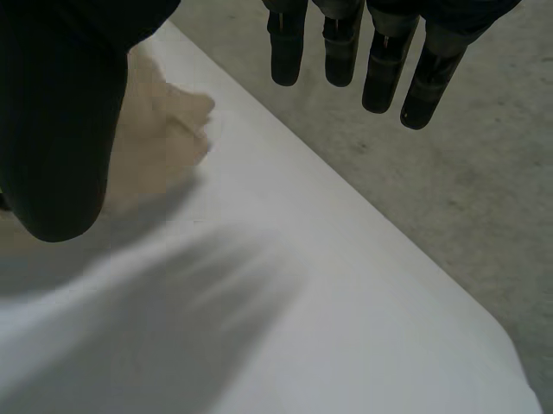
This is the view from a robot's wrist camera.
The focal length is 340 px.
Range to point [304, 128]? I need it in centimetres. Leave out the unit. 73.7
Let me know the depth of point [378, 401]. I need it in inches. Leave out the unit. 10.6
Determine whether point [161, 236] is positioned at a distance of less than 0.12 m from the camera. No
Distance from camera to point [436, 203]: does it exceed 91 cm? No
